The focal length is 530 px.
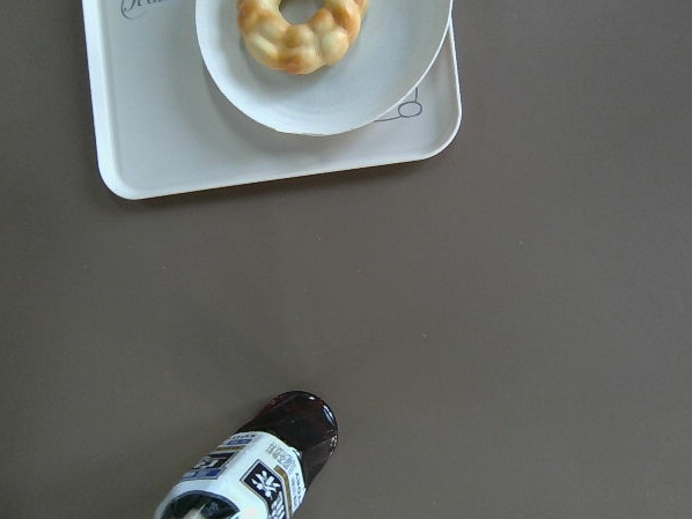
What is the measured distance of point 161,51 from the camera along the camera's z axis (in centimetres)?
46.0

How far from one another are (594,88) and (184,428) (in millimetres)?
424

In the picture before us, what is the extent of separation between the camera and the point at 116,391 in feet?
1.558

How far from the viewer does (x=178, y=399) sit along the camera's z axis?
462mm

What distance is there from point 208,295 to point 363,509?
0.216 m

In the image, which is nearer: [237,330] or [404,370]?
[404,370]

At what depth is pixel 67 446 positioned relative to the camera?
48.6cm

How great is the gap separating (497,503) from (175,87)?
0.426 m

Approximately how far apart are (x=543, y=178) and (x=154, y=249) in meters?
0.323

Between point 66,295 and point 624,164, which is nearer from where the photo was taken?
point 624,164

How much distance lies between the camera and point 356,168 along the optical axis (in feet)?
1.396

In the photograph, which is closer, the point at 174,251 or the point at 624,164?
the point at 624,164

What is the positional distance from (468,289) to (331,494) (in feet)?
0.655

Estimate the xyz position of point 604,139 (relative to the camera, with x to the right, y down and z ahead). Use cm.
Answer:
(18.7, -8.7, 38.6)

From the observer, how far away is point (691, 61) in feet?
1.222

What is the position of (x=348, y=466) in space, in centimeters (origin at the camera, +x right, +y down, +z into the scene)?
(0.2, 16.7, 43.1)

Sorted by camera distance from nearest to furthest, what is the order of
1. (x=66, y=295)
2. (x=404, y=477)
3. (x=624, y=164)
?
(x=624, y=164) → (x=404, y=477) → (x=66, y=295)

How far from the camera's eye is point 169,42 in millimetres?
458

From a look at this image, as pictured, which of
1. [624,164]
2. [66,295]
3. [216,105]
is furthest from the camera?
[66,295]

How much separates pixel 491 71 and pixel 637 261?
0.577ft

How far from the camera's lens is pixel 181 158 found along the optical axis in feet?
1.499

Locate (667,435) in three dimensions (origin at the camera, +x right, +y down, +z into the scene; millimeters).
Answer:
(230, 126, 380)

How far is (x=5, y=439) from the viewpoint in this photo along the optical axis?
0.500m
